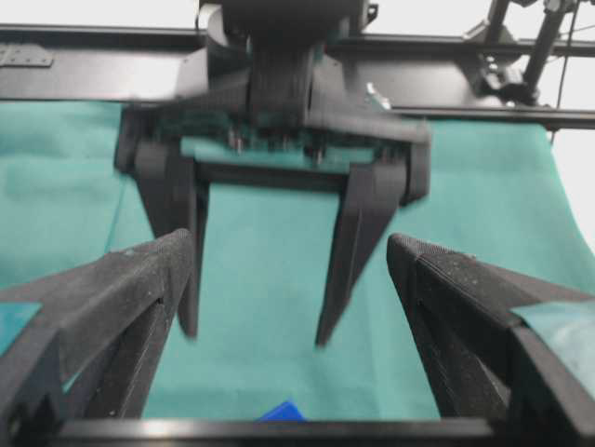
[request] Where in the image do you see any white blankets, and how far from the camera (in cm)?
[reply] I can't spot any white blankets.
[request] Give the pixel coordinates of a black frame rail.
[reply] (74, 84)
[request] distance pixel (274, 344) and pixel (341, 289)
Answer in cm. Reply in plain English.
[reply] That's roughly 25.1 cm.
